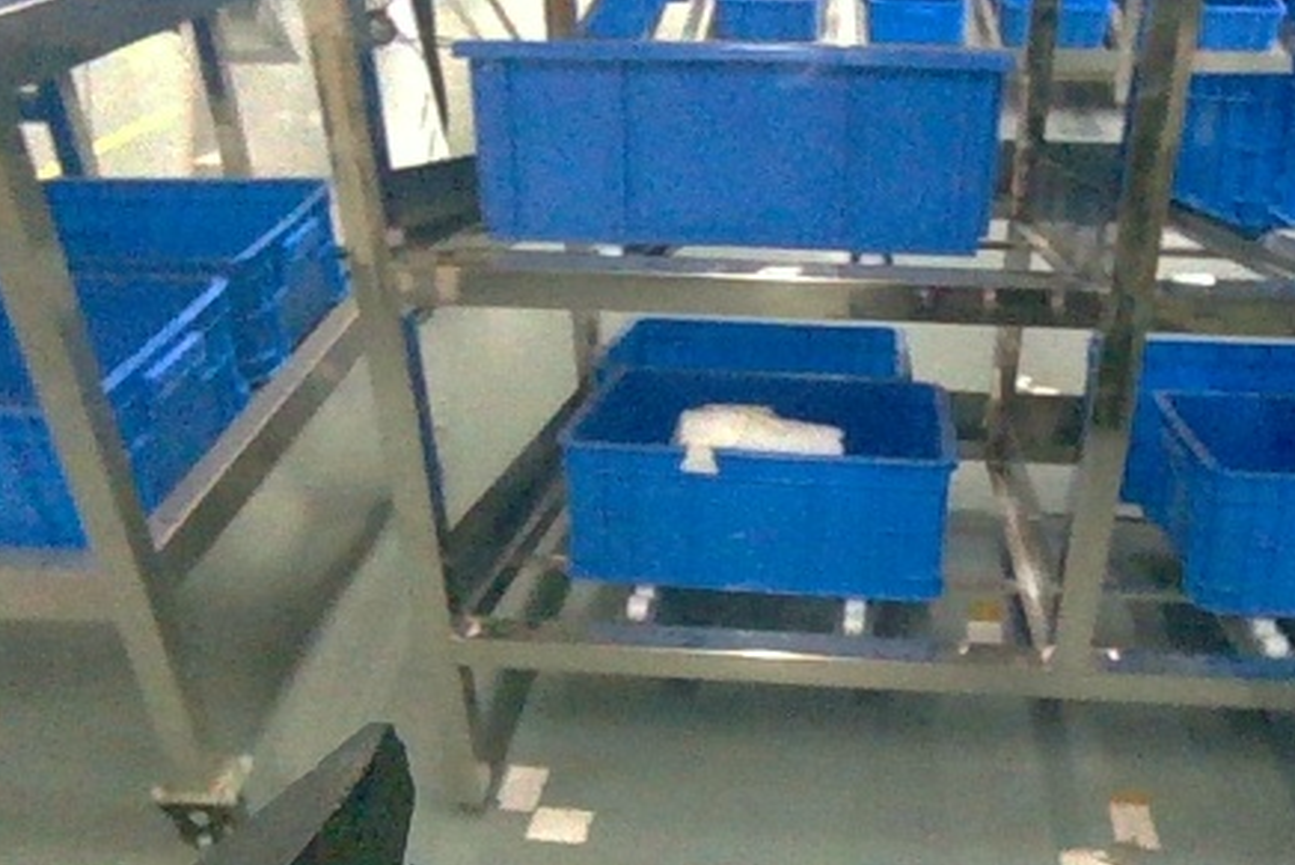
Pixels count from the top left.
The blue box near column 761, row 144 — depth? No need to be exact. Close to 103 centimeters.
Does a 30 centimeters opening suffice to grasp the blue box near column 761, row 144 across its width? Yes.
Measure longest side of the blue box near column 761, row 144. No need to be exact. Looks like 45 centimeters.
